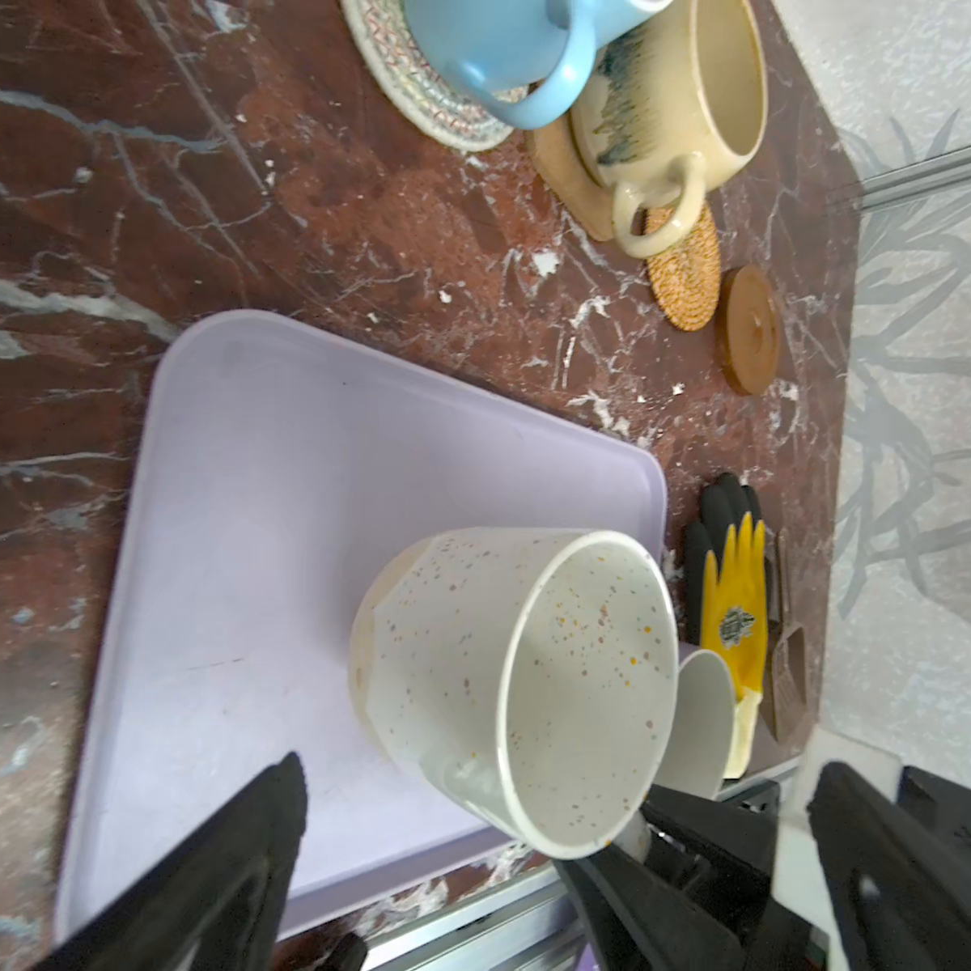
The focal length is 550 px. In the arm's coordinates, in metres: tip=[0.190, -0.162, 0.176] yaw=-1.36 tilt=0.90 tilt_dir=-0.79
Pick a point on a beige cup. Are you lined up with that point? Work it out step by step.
Beige cup: pixel (669, 112)
Where the gripper would land if it went straight down: (230, 622)
Error right in the image ≈ 0.175 m
Error up in the image ≈ 0.218 m
Image right, in the arm's axes = (cos(yaw), sin(yaw)) = (cos(-1.36), sin(-1.36)) = (0.209, -0.978)
Image up, in the arm's axes = (-sin(yaw), cos(yaw)) = (0.978, 0.209)
Move = error right · image right + error up · image up = 0.175 · (0.209, -0.978) + 0.218 · (0.978, 0.209) = (0.250, -0.126) m
Target = tip + move = (0.190, -0.162) + (0.250, -0.126) = (0.440, -0.288) m
Length of the move = √(0.250² + (-0.126)²) = 0.280 m
Lined up (within 0.02 m)? 0.280 ≥ 0.02, so no
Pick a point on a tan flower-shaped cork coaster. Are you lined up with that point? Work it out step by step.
Tan flower-shaped cork coaster: pixel (685, 271)
Where the gripper would land if it went straight down: (230, 622)
Error right in the image ≈ 0.318 m
Error up in the image ≈ 0.197 m
Image right, in the arm's axes = (cos(yaw), sin(yaw)) = (cos(-1.36), sin(-1.36)) = (0.209, -0.978)
Image up, in the arm's axes = (-sin(yaw), cos(yaw)) = (0.978, 0.209)
Move = error right · image right + error up · image up = 0.318 · (0.209, -0.978) + 0.197 · (0.978, 0.209) = (0.259, -0.270) m
Target = tip + move = (0.190, -0.162) + (0.259, -0.270) = (0.449, -0.432) m
Length of the move = √(0.259² + (-0.270)²) = 0.374 m
Lined up (within 0.02 m)? 0.374 ≥ 0.02, so no
